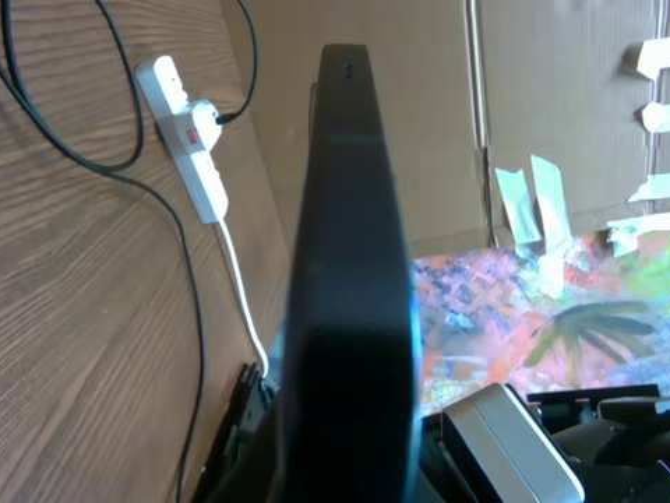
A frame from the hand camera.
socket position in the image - <186, 133>
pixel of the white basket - not in this picture
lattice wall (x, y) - no lattice wall visible
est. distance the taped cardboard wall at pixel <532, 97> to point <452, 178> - 20.1 cm
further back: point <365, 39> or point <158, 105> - point <365, 39>
